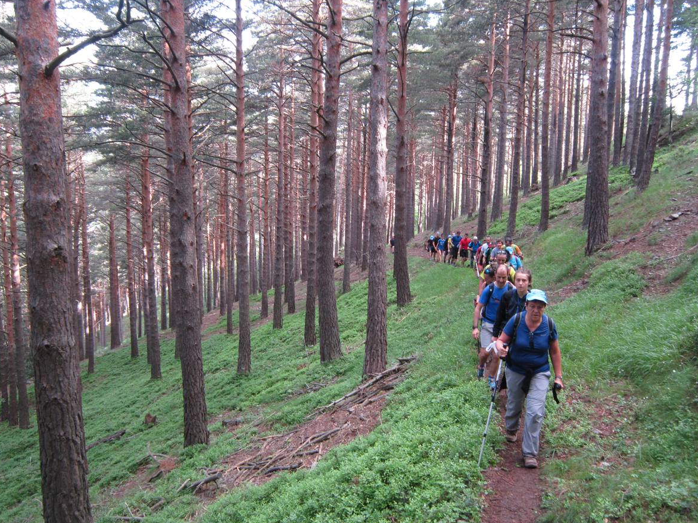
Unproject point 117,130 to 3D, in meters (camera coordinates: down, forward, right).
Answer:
(-4.46, 14.21, -7.85)

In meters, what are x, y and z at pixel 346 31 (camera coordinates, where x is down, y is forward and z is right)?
(-10.52, 19.13, -0.13)

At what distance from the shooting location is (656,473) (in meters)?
3.52

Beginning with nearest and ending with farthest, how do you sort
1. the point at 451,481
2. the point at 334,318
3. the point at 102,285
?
the point at 451,481 → the point at 334,318 → the point at 102,285

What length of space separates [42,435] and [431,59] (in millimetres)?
18699

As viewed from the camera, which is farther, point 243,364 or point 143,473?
point 243,364

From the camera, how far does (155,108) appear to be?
50.9 ft

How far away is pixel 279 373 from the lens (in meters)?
12.1

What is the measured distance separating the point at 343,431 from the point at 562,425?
10.6 ft

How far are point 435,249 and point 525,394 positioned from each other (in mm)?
17747

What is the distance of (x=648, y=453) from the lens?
3.91 metres

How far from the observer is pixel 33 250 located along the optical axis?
4.25 m

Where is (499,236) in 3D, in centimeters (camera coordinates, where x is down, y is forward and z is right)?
(-123, 2067, 741)

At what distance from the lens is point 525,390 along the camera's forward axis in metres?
4.68

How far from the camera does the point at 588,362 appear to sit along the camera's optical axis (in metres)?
5.87

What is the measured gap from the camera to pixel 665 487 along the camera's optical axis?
331cm

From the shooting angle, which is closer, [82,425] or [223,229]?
[82,425]

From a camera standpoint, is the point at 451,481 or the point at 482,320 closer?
the point at 451,481

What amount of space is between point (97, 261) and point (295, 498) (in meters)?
41.9

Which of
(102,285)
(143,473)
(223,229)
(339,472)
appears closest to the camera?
(339,472)

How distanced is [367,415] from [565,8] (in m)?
21.2

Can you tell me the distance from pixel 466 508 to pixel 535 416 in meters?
1.27

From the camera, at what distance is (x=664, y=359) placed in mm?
5107
